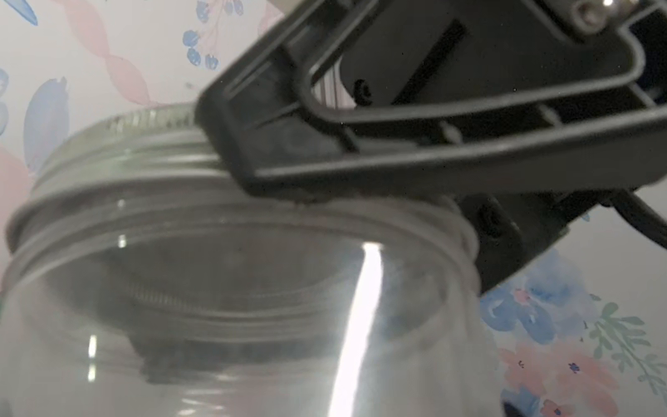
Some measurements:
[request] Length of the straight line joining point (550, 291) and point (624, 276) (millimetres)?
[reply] 91mm
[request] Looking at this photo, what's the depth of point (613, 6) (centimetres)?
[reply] 9.2cm
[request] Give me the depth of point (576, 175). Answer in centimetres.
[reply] 9.0cm
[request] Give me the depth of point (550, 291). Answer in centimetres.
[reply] 79.1cm
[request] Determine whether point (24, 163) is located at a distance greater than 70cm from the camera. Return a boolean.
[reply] false
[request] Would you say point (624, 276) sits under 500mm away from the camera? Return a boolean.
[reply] false
